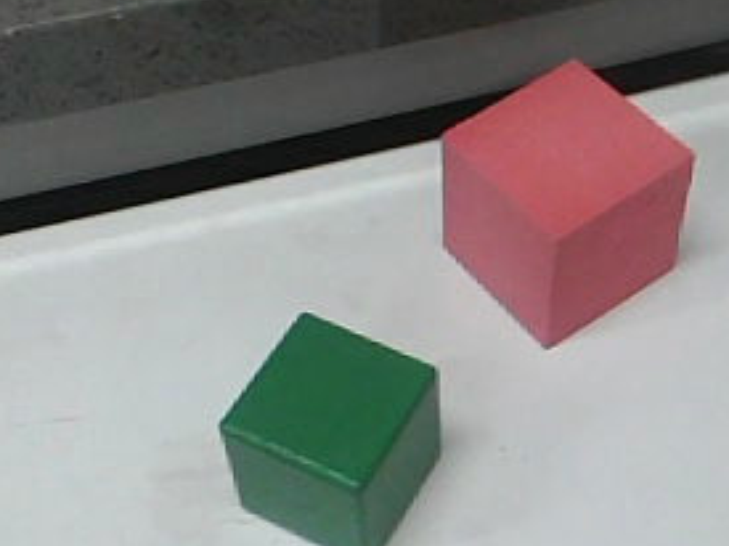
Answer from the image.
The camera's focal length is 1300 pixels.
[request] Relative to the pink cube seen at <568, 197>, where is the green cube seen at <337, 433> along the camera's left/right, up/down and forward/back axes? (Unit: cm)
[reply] left by 7.2, down by 7.2, back by 3.8
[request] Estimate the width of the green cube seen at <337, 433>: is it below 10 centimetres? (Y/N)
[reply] Y
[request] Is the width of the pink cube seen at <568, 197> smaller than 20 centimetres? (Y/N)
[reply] Y
